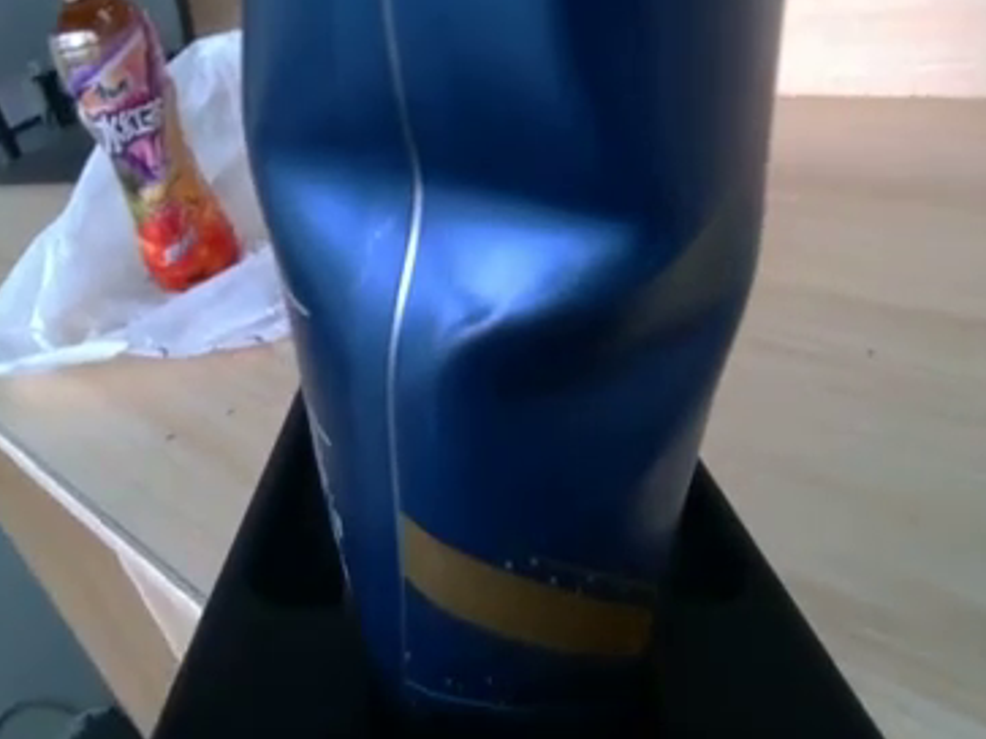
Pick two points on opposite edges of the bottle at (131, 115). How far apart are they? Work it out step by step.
Physical size ≈ 5.5 cm
Endpoints: (94, 133), (173, 97)
Size in the image = √((173 - 94)² + (133 - 97)²) = 87 px
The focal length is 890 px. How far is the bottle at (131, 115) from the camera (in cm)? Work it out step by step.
Depth = focal length × physical size / size in the image = 890 × 5.5 / 87 = 56.3 cm
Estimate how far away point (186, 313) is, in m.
0.511
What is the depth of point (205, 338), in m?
0.508
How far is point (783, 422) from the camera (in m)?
0.345
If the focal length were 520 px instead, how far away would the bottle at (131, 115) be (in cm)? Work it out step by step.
Depth = focal length × physical size / size in the image = 520 × 5.5 / 87 = 32.9 cm
